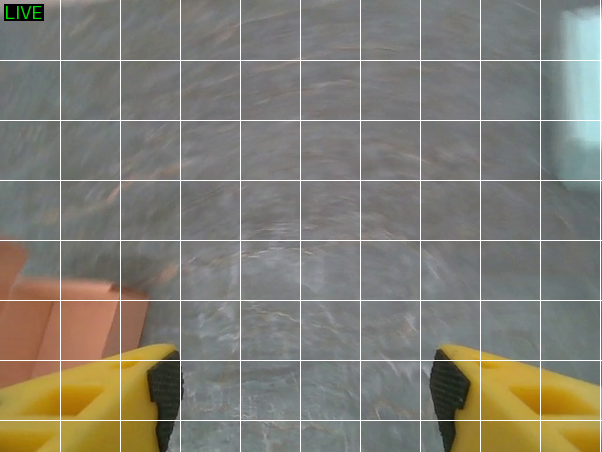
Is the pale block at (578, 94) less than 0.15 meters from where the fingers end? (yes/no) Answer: no
